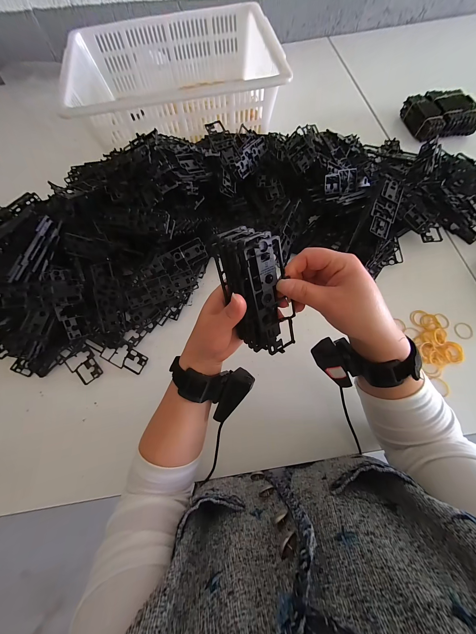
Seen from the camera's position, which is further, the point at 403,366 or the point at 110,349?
the point at 110,349

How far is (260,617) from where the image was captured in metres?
0.151

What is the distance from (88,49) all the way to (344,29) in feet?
2.751

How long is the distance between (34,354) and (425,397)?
1.881 feet

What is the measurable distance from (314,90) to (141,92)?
0.550 meters

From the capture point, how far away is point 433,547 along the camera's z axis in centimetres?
17.0

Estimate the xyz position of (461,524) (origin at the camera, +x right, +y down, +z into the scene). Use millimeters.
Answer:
(161, 149, 160)

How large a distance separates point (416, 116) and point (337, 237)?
42.7 centimetres

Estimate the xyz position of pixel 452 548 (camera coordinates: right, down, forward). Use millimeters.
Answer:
(155, 168, 161)

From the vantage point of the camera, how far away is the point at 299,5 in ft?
2.348

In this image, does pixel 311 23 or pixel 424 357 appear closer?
pixel 424 357

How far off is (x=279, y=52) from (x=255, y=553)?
84.0 centimetres

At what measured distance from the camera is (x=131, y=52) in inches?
24.91

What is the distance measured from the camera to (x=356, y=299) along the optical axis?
19.8cm

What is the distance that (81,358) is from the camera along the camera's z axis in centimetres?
39.6

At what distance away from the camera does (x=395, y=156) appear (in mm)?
523

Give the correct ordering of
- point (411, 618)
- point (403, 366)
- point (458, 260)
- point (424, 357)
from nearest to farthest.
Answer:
point (411, 618) → point (403, 366) → point (424, 357) → point (458, 260)

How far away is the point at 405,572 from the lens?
0.149 metres

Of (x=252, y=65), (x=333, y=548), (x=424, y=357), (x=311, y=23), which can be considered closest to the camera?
(x=333, y=548)

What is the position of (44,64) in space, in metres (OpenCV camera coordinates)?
(-0.647, -0.845, 0.743)

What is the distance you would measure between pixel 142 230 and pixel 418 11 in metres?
1.258

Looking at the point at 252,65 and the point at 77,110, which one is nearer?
the point at 77,110

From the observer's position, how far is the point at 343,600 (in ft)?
0.496
